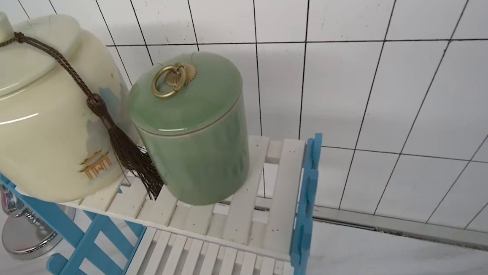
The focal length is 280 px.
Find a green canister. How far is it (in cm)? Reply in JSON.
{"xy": [185, 99], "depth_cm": 17.3}
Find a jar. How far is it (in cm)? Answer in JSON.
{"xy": [22, 116], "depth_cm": 18.7}
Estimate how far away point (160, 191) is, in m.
0.246
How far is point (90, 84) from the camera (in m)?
0.204
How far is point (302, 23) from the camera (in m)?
0.325
